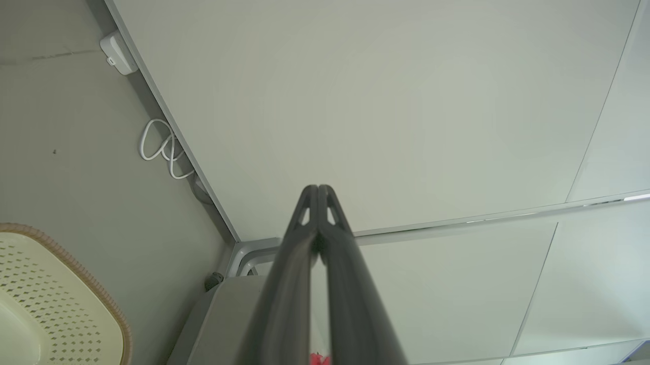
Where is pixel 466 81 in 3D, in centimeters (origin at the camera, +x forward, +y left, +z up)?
(62.0, -35.8, 23.6)

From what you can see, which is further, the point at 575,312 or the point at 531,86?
the point at 575,312

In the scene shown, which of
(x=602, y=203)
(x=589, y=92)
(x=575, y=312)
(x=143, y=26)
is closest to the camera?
(x=143, y=26)

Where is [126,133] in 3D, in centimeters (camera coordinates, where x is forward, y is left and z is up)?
(61.2, 50.5, 10.5)

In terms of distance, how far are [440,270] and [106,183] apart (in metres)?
1.113

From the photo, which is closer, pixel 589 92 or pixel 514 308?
pixel 589 92

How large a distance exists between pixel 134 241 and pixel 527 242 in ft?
4.086

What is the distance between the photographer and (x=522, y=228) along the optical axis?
2.819 ft

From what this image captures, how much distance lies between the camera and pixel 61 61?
0.481 meters

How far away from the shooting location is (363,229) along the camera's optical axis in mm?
887

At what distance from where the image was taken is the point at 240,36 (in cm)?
57.5

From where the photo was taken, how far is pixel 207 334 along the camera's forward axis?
604 millimetres

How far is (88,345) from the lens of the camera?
0.366m

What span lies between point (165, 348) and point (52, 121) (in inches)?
22.56

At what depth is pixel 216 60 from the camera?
0.604m

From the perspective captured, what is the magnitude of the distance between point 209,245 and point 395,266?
2.308 ft

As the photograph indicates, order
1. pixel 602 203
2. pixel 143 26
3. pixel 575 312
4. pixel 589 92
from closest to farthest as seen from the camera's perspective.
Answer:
1. pixel 143 26
2. pixel 589 92
3. pixel 602 203
4. pixel 575 312

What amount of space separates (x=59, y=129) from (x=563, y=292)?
5.747ft

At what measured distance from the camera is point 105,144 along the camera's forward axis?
551 mm

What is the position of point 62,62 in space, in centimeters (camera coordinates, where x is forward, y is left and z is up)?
(48.4, 54.9, 23.6)

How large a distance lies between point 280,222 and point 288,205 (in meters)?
0.086

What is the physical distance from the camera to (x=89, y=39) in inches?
21.66

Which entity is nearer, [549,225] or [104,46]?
[104,46]
